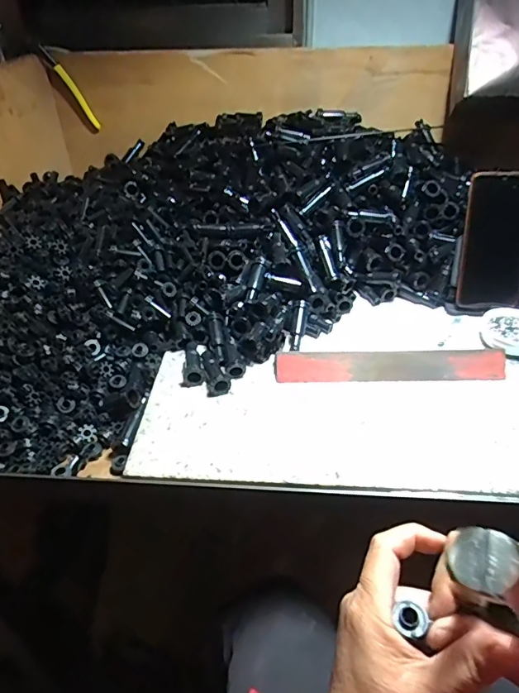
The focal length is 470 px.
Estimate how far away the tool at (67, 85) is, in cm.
78.3
